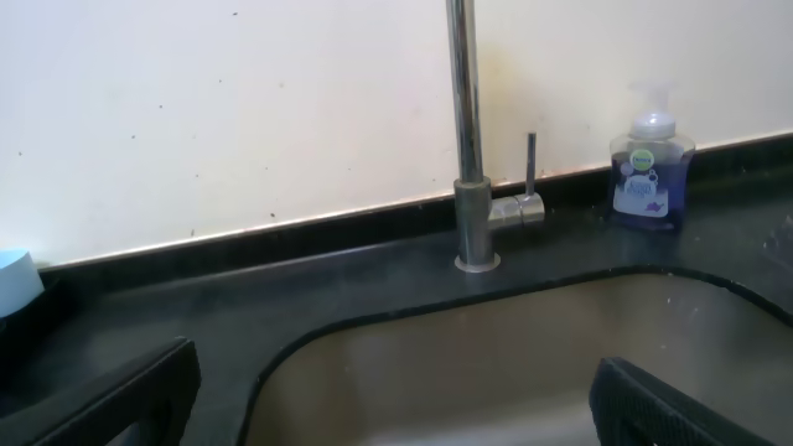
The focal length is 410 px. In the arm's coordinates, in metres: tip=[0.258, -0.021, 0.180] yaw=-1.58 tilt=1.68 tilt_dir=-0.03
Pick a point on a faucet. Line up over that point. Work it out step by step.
Faucet: pixel (486, 214)
Where the gripper would land: below the picture
Offset right in the picture: about 0.044 m
Offset up in the picture: about 0.272 m
Picture right, in the arm's axes = (cos(yaw), sin(yaw)) = (cos(-1.58), sin(-1.58)) = (-0.009, -1.000)
Picture up, in the arm's axes = (-sin(yaw), cos(yaw)) = (1.000, -0.009)
Move = offset right * picture right + offset up * picture up = 0.044 * (-0.009, -1.000) + 0.272 * (1.000, -0.009) = (0.272, -0.046) m
New position = tip + move = (0.258, -0.021) + (0.272, -0.046) = (0.530, -0.067) m
Distance to move = sqrt(0.272^2 + (-0.046)^2) = 0.276 m
Lined up already (within 0.02 m)? 0.276 >= 0.02, so no
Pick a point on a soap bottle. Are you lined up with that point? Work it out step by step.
Soap bottle: pixel (653, 150)
Where the gripper would land: below the picture
Offset right in the picture: about 0.216 m
Offset up in the picture: about 0.328 m
Picture right, in the arm's axes = (cos(yaw), sin(yaw)) = (cos(-1.58), sin(-1.58)) = (-0.009, -1.000)
Picture up, in the arm's axes = (-sin(yaw), cos(yaw)) = (1.000, -0.009)
Move = offset right * picture right + offset up * picture up = 0.216 * (-0.009, -1.000) + 0.328 * (1.000, -0.009) = (0.326, -0.219) m
New position = tip + move = (0.258, -0.021) + (0.326, -0.219) = (0.584, -0.240) m
Distance to move = sqrt(0.326^2 + (-0.219)^2) = 0.393 m
Lined up (within 0.02 m)? 0.393 >= 0.02, so no
